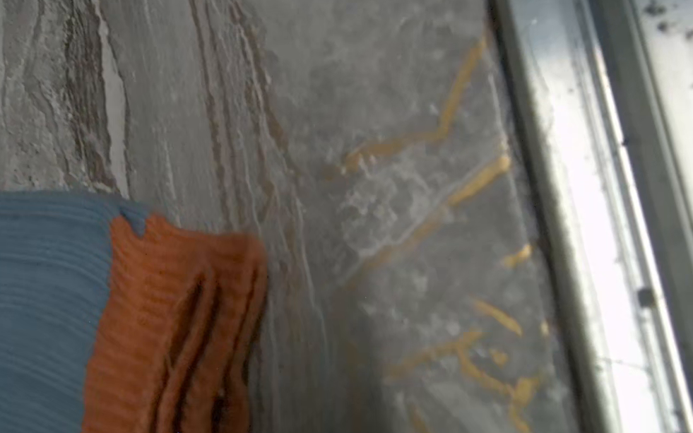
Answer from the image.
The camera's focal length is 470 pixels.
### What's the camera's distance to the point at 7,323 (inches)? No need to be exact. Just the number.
5

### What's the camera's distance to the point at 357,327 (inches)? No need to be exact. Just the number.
4

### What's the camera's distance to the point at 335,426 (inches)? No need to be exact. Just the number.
4

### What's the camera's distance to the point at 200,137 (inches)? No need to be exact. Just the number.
5

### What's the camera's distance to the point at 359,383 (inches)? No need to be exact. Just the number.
4

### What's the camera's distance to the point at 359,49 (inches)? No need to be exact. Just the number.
4

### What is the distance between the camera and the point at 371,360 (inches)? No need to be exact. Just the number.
4

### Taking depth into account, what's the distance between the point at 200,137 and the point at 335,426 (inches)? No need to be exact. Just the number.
3

